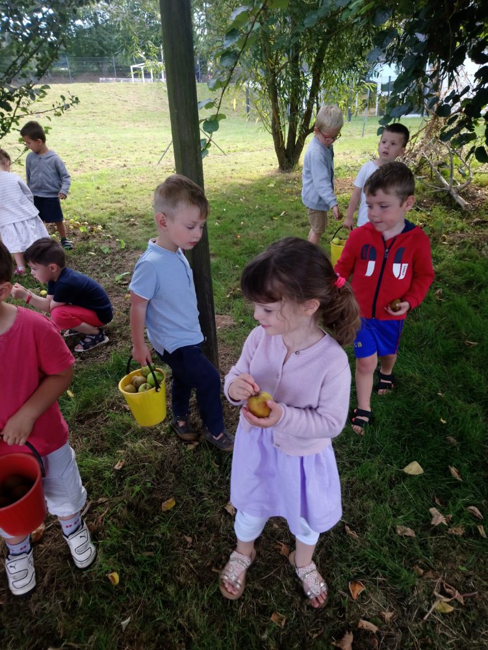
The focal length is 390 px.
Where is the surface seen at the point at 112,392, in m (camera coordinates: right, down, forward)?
(-1.04, 0.53, 3.11)

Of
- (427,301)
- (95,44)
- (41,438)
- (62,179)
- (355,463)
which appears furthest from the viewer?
(95,44)

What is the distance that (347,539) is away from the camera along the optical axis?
2.08 metres

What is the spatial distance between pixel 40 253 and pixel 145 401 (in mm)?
1834

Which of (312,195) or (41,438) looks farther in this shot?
(312,195)

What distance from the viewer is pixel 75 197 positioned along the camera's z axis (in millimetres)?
8141

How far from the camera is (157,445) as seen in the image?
8.66 ft

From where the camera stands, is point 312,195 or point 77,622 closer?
point 77,622

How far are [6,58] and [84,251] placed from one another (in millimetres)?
2344

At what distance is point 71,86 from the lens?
2638 cm

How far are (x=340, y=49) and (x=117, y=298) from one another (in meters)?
5.71

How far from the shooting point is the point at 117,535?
82.8 inches

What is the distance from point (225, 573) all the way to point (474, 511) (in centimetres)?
143

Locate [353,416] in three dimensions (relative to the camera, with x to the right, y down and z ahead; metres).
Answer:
(0.79, 0.66, 2.82)

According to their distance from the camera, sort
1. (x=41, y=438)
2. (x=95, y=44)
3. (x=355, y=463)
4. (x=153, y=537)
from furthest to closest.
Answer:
(x=95, y=44), (x=355, y=463), (x=153, y=537), (x=41, y=438)

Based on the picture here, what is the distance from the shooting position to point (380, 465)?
2.46 m

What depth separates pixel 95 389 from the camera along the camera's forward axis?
10.1ft

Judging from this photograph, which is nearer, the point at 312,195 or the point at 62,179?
the point at 312,195

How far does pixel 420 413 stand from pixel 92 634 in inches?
92.0

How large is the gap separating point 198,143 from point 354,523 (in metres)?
2.26

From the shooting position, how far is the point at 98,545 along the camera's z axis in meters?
2.07

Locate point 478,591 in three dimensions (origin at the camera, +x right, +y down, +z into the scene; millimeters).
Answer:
(1113, 1265, 1855)

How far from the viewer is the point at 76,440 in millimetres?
2715
